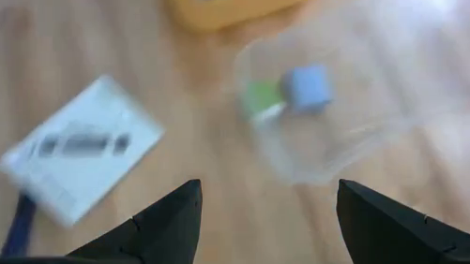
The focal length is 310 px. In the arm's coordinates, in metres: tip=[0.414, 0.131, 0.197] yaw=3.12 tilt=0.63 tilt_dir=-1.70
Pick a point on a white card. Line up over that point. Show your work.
White card: at (77, 154)
Going straight down, the gripper lands at: (240, 218)
Offset right in the picture ~ -0.153 m
Offset up in the picture ~ 0.055 m
Picture right, in the arm's axes = (cos(yaw), sin(yaw)) = (cos(3.12), sin(3.12)) = (-1.000, 0.022)
Picture up, in the arm's axes = (-sin(yaw), cos(yaw)) = (-0.022, -1.000)
Move = offset right * picture right + offset up * picture up = -0.153 * (-1.000, 0.022) + 0.055 * (-0.022, -1.000) = (0.152, -0.058) m
Goal = tip + move = (0.414, 0.131) + (0.152, -0.058) = (0.566, 0.073) m
Length of the move = sqrt(0.152**2 + (-0.058)**2) = 0.163 m
Lined up before moving (within 0.02 m)? 0.163 >= 0.02, so no
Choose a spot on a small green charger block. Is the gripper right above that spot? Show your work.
Small green charger block: at (263, 102)
Going straight down, the gripper lands at: (240, 218)
Offset right in the picture ~ 0.020 m
Offset up in the picture ~ 0.112 m
Picture right, in the arm's axes = (cos(yaw), sin(yaw)) = (cos(3.12), sin(3.12)) = (-1.000, 0.022)
Picture up, in the arm's axes = (-sin(yaw), cos(yaw)) = (-0.022, -1.000)
Move = offset right * picture right + offset up * picture up = 0.020 * (-1.000, 0.022) + 0.112 * (-0.022, -1.000) = (-0.022, -0.112) m
Goal = tip + move = (0.414, 0.131) + (-0.022, -0.112) = (0.392, 0.019) m
Length of the move = sqrt((-0.022)**2 + (-0.112)**2) = 0.114 m
Lined up (within 0.02 m)? 0.114 >= 0.02, so no
